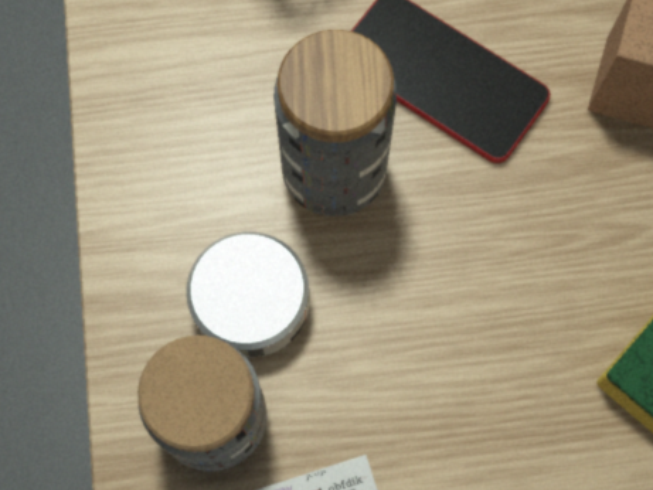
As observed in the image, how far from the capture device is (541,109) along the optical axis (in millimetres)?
790

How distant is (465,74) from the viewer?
798 millimetres

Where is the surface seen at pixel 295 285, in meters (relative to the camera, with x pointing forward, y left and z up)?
(0.719, 0.021, -0.028)

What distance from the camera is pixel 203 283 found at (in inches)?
28.30

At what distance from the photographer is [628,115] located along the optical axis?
785mm

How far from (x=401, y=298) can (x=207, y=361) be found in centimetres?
17.6

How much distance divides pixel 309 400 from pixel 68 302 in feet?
3.15

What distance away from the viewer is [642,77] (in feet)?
2.40

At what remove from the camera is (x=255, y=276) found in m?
0.72

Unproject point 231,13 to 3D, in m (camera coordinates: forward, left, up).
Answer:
(0.824, 0.074, 0.181)

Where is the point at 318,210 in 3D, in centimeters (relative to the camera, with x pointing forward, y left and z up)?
(75.8, 0.6, 2.5)

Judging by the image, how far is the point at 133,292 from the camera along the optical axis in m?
0.75

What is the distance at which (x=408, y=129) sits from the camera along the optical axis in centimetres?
79.3

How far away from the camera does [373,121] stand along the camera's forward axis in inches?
25.10
